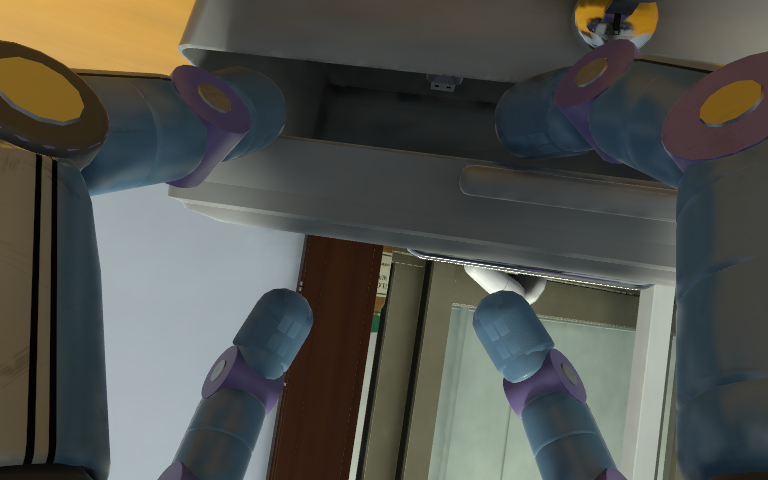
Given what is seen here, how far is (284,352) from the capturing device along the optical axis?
182 millimetres

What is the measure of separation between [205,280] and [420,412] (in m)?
0.403

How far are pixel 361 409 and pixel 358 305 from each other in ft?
2.992

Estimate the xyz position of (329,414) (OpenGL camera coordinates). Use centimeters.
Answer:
(-5.6, -18.1, -55.5)

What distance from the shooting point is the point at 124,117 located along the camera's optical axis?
0.092m

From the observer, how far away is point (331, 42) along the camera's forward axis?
0.503 ft

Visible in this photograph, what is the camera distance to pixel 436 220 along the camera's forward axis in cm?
15.1

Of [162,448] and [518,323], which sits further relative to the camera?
[162,448]

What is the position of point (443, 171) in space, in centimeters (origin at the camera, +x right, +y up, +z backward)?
(1.7, 1.9, -14.9)

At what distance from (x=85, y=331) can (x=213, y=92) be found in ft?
0.228

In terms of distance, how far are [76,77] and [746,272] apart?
10.0cm

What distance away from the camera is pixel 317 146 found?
0.152m

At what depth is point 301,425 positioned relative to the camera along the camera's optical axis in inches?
21.30

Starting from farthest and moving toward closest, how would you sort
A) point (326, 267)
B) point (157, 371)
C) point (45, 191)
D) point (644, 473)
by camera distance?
point (644, 473) → point (326, 267) → point (157, 371) → point (45, 191)

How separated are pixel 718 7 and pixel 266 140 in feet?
0.420

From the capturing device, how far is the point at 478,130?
310mm

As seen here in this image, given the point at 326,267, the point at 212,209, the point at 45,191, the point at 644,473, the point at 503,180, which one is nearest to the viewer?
the point at 45,191

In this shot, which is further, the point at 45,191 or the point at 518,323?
the point at 518,323

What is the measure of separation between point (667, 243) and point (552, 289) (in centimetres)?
77.9

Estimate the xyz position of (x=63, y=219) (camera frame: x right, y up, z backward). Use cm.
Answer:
(-4.1, 0.3, -6.9)

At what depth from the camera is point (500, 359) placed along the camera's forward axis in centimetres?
18.2

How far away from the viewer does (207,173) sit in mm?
124

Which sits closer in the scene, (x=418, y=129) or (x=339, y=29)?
(x=339, y=29)
